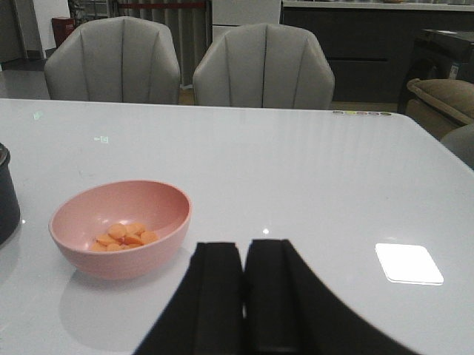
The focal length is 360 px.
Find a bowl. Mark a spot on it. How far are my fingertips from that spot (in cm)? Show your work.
Where the fingertips would meet: pixel (244, 268), depth ≈ 11.7 cm
Bowl: pixel (155, 203), depth ≈ 42.1 cm
Forward = object depth - fingertip depth = 42.1 - 11.7 = 30.4 cm
Right of the fingertips ≈ -9.4 cm
Down from the fingertips ≈ 0.8 cm
Distance = sqrt(forward^2 + right^2 + down^2) = sqrt(30.4^2 + (-9.4)^2 + 0.8^2) = 31.8 cm
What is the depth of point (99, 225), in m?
0.384
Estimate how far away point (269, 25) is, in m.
1.322
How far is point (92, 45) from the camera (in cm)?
133.7
